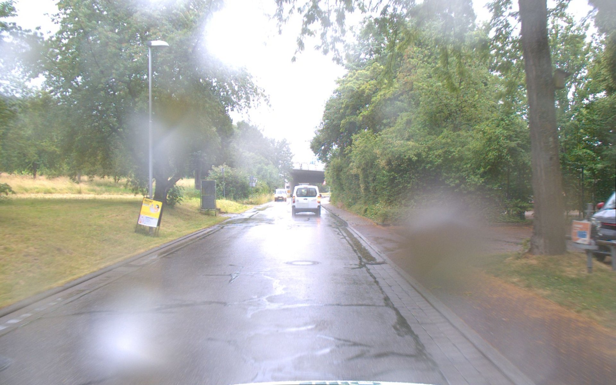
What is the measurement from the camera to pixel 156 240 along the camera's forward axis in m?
16.2

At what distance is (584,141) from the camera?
21545 mm

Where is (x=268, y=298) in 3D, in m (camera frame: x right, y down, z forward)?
(-0.62, 1.45, 7.19)

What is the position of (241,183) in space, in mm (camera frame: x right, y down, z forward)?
(-7805, -674, 56793)

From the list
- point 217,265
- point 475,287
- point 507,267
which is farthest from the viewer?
point 217,265

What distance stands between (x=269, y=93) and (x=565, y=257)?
20.2 meters

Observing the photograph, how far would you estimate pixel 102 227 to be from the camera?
1598 cm

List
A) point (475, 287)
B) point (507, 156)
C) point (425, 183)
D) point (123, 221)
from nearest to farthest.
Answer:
point (475, 287) → point (123, 221) → point (507, 156) → point (425, 183)

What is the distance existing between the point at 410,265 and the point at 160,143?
19.2 metres

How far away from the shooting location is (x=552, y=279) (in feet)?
25.7

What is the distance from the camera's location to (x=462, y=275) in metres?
9.06

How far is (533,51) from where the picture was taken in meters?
9.29

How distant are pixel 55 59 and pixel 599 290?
24.7 meters

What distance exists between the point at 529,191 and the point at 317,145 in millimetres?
22647

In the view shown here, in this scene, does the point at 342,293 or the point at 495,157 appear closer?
the point at 342,293

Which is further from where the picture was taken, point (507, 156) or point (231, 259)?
point (507, 156)

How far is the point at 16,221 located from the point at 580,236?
42.6ft

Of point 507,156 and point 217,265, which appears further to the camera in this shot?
point 507,156

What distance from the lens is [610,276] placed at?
765 cm

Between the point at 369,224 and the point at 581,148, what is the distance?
900 centimetres

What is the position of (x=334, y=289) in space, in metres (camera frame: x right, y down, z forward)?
(0.33, 1.46, 7.90)

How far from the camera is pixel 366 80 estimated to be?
98.4 feet

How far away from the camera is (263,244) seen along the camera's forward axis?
47.5ft
